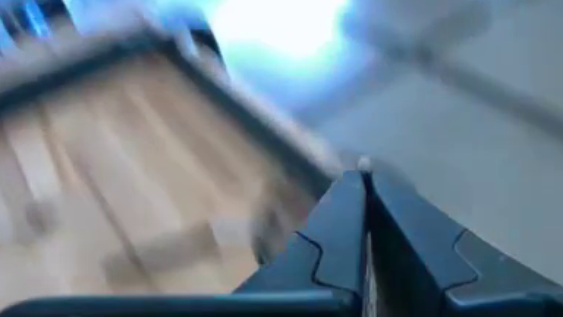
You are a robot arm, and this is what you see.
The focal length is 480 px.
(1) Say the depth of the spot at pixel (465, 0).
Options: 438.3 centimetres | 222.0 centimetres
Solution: 222.0 centimetres
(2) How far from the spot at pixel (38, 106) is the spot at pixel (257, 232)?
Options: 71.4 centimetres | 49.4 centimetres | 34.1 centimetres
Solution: 34.1 centimetres
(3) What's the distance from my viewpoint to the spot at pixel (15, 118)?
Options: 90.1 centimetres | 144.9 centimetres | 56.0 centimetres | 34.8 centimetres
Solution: 56.0 centimetres
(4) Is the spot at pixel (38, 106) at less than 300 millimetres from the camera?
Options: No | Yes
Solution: No
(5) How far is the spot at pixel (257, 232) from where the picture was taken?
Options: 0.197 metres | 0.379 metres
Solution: 0.379 metres
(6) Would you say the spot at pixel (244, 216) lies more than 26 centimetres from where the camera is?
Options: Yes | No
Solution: Yes
